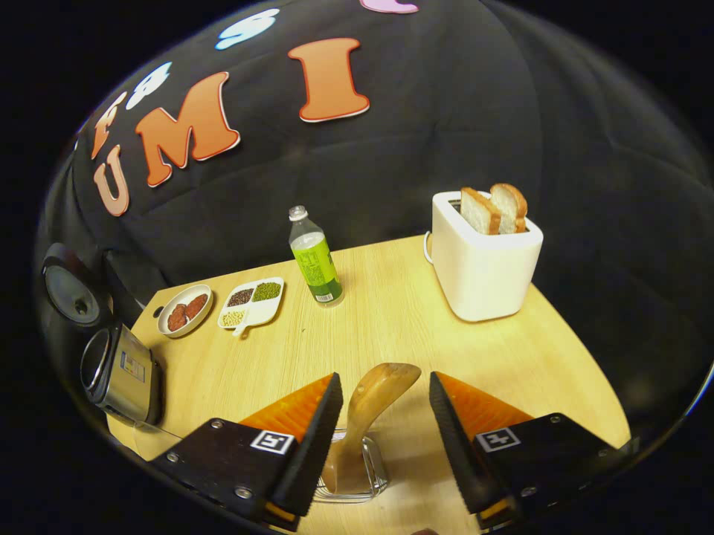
> Estimate the real-world distance between the point at (292,267) and the point at (435,187). Give it in m.
A string stretched from the point at (292,267) to the point at (435,187) would measure 0.439 m.
> Estimate the real-world distance between the point at (237,215) and the point at (433,250). Give it in m.
A string stretched from the point at (237,215) to the point at (433,250) would measure 0.517 m.
> Estimate the real-world distance between the point at (396,417) and the point at (386,417). Give it in m.
A string stretched from the point at (396,417) to the point at (386,417) would measure 0.012 m.
